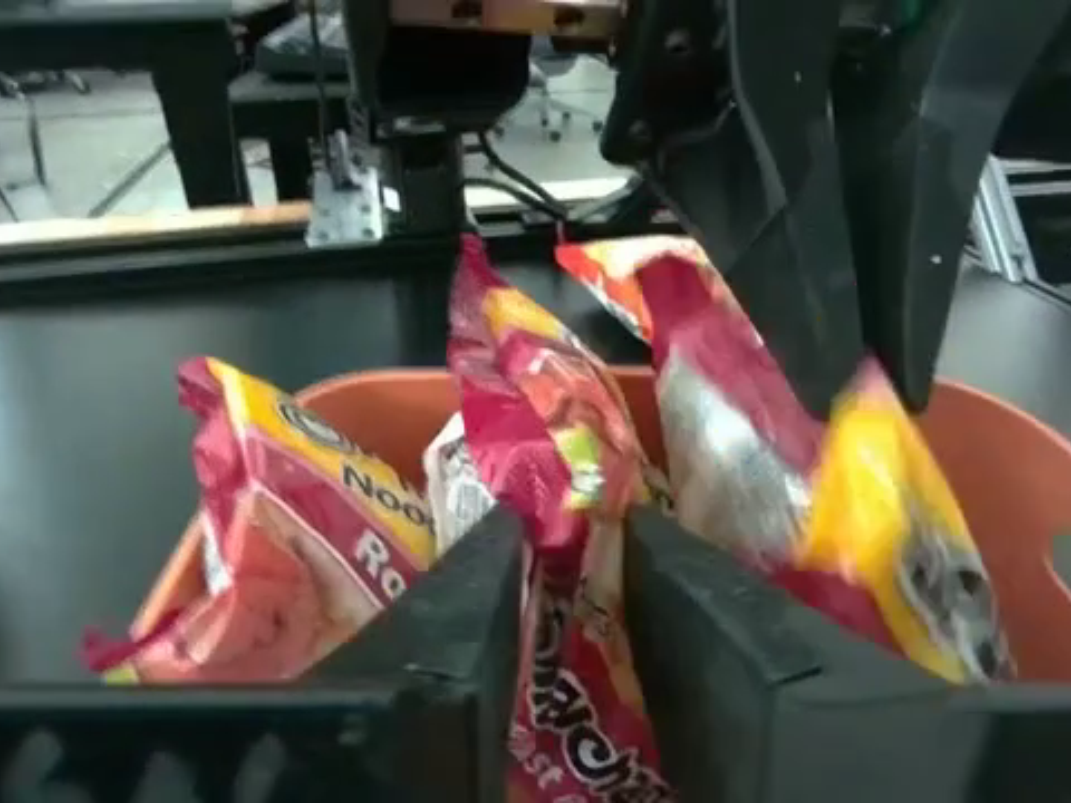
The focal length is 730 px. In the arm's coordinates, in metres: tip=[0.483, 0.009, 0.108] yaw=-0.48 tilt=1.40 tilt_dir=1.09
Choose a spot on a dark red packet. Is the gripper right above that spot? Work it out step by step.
Dark red packet: pixel (556, 449)
Where the gripper would land: (572, 534)
Offset right in the picture ≈ -0.002 m
Offset up in the picture ≈ 0.006 m
Picture right, in the arm's axes = (cos(yaw), sin(yaw)) = (cos(-0.48), sin(-0.48)) = (0.887, -0.462)
Picture up, in the arm's axes = (-sin(yaw), cos(yaw)) = (0.462, 0.887)
Move = offset right × picture right + offset up × picture up = -0.002 × (0.887, -0.462) + 0.006 × (0.462, 0.887) = (0.001, 0.006) m
Goal = tip + move = (0.483, 0.009) + (0.001, 0.006) = (0.484, 0.015) m
Length of the move = √(0.001² + 0.006²) = 0.006 m
Lined up (within 0.02 m)? 0.006 < 0.02, so yes
